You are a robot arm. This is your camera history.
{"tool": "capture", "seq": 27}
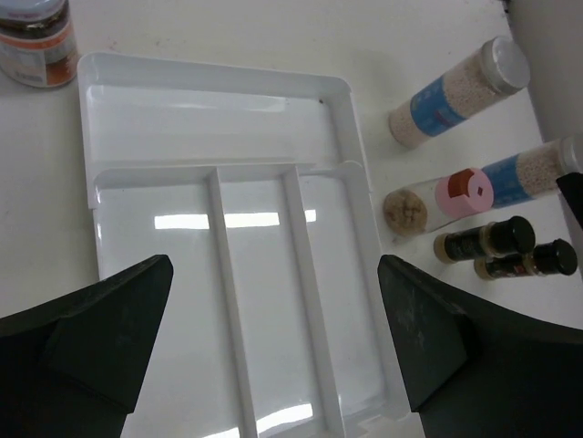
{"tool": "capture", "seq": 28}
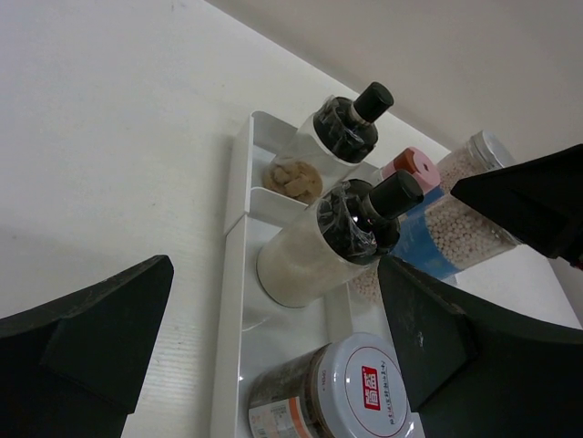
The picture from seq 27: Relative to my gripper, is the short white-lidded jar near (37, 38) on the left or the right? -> left
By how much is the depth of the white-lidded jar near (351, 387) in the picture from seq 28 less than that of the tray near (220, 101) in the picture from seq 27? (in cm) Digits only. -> 19.4
